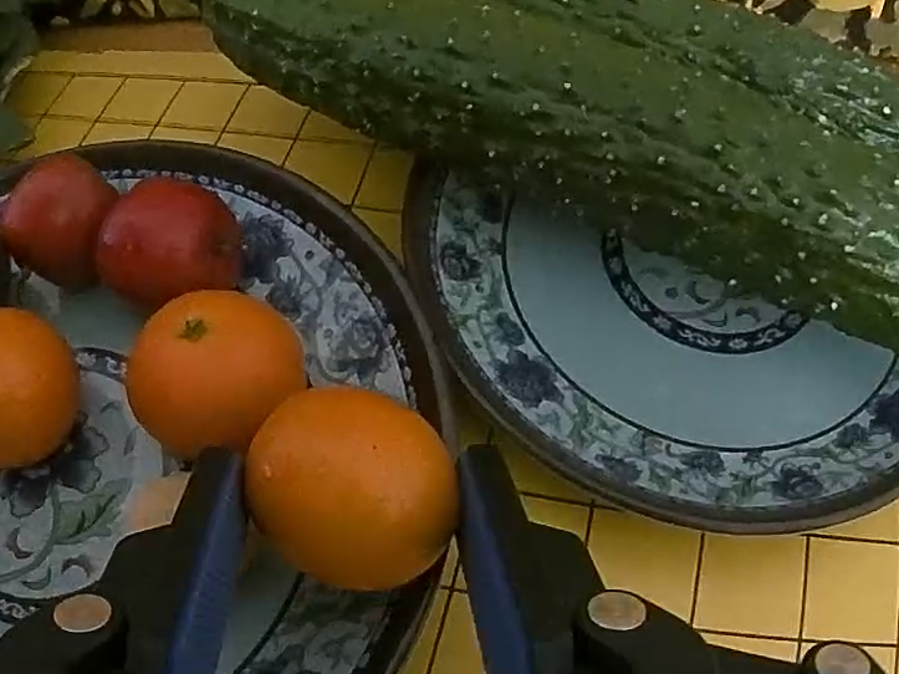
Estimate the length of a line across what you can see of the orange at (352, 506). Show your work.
Actual span ≈ 3.1 cm
Endpoints: (352, 388), (352, 588)
Apparent span = 588 − 388 = 200 px
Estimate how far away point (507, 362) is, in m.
0.156
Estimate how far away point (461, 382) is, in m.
0.149
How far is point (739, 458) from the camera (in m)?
0.136
